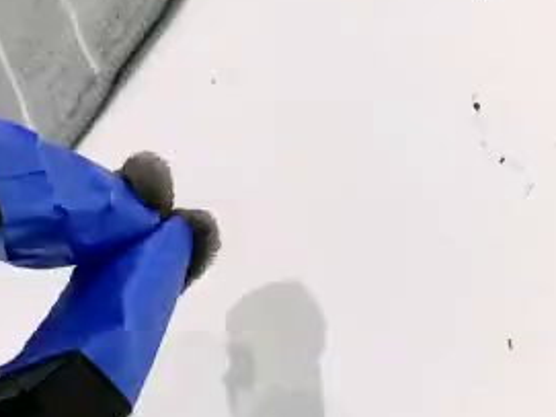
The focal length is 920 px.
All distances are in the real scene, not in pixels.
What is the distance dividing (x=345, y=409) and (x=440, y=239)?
0.101 feet

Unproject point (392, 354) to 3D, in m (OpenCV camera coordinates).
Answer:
(0.018, 0.022, 0.146)

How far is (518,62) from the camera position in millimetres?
143

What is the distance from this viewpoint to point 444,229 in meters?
0.145

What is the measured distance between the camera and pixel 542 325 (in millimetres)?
131

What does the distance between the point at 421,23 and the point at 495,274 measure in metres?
0.046

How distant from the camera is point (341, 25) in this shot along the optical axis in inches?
6.68

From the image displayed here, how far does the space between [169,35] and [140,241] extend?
90 millimetres

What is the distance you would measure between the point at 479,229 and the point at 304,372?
0.039m

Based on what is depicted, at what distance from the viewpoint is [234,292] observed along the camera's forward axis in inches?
6.76

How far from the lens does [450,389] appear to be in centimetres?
13.8

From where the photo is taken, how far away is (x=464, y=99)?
14.8 cm

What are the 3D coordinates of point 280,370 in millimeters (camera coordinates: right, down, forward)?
(0, 27, 160)

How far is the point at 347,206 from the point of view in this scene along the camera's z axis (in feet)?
0.521

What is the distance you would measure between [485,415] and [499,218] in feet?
0.092

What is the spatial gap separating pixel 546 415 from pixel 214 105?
92 mm

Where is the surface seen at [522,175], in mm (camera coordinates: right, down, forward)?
(36, -5, 138)

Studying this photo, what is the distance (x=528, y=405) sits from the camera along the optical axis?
130 mm
